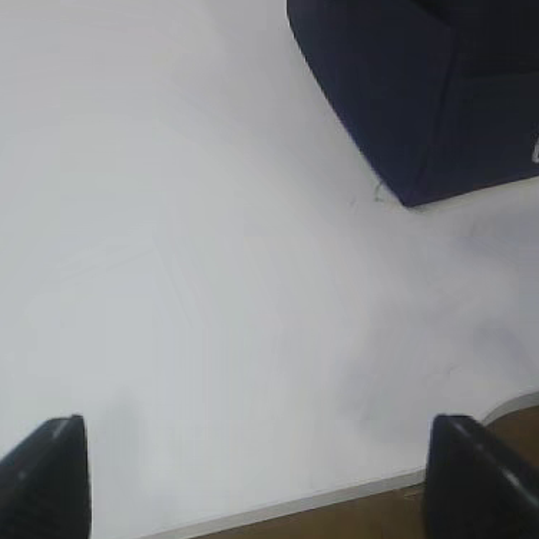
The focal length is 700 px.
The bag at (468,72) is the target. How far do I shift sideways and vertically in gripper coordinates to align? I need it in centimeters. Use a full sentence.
The alignment correction needed for the bag at (468,72) in the gripper frame is 10.5 centimeters to the right and 4.4 centimeters up.
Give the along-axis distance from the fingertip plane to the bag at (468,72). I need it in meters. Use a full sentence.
The approach-axis offset between the TCP and the bag at (468,72) is 0.258 meters.
